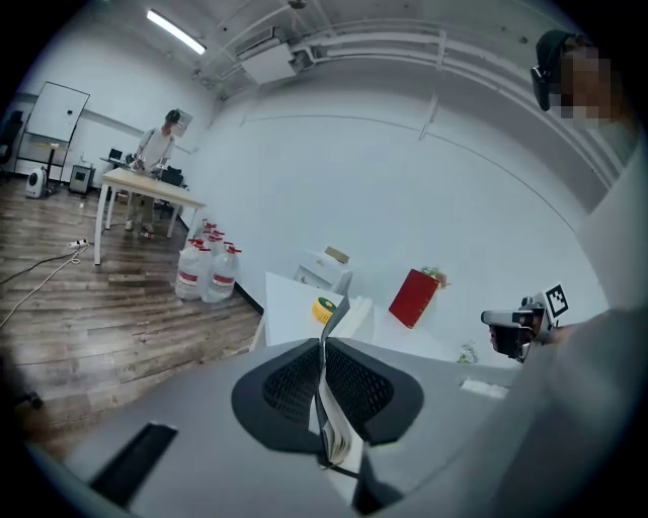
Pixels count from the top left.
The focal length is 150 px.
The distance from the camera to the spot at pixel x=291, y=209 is 1.4 m.
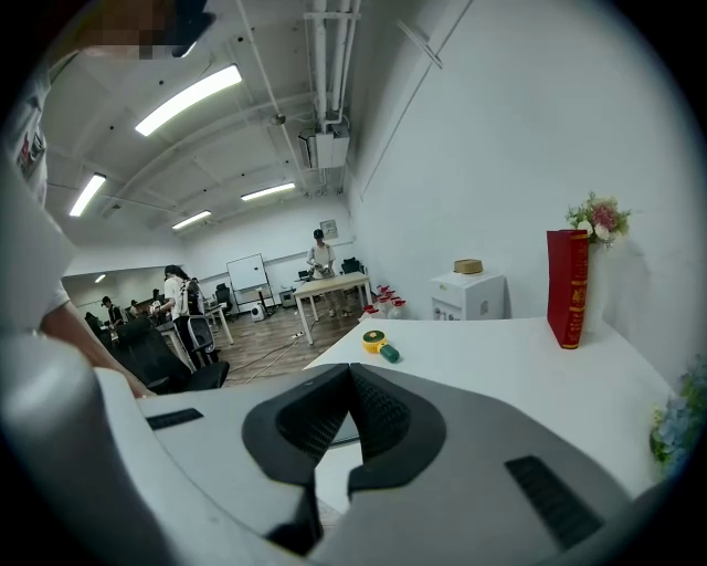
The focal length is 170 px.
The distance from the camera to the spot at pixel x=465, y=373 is 0.3 m.
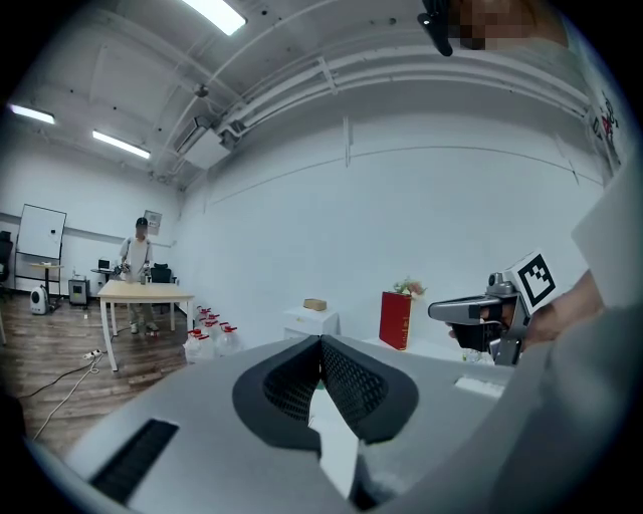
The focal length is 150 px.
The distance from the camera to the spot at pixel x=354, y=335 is 1.1 m.
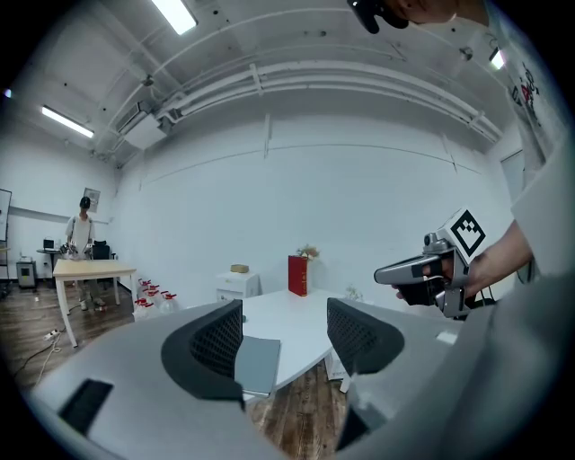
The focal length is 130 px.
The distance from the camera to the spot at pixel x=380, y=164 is 1.2 m.
